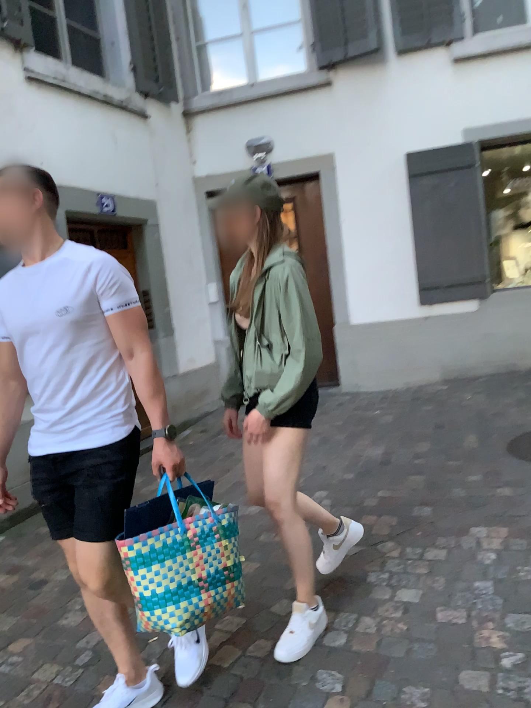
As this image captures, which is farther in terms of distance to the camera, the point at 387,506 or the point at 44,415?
the point at 387,506

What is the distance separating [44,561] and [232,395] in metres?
1.65

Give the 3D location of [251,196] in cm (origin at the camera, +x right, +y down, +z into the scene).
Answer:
(-4, -52, 203)

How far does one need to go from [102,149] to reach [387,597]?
12.6 feet

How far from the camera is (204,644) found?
2.06 m

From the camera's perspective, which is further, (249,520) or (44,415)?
(249,520)

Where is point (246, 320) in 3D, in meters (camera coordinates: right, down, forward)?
(-0.07, -0.09, 2.14)

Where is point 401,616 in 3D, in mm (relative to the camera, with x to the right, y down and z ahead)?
(505, 998, 2174)

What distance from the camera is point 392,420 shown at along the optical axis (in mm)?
4539

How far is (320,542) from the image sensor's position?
2523mm

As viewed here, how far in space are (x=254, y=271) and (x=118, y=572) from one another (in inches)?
42.6

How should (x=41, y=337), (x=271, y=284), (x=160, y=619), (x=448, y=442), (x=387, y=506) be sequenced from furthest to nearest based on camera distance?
(x=448, y=442) > (x=387, y=506) > (x=271, y=284) > (x=41, y=337) > (x=160, y=619)

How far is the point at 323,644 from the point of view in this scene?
2104 millimetres

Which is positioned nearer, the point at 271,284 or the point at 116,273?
the point at 116,273

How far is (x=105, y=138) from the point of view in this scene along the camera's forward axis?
15.3 ft

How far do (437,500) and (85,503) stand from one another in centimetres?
199

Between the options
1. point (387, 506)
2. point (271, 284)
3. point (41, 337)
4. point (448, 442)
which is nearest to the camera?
point (41, 337)

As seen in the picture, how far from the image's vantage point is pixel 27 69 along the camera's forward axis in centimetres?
404

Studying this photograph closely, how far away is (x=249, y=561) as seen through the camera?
2324 millimetres

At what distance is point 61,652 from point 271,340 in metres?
1.47

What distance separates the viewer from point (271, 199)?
203 cm

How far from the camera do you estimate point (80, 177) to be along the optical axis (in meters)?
4.40

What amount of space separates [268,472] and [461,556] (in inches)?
41.1
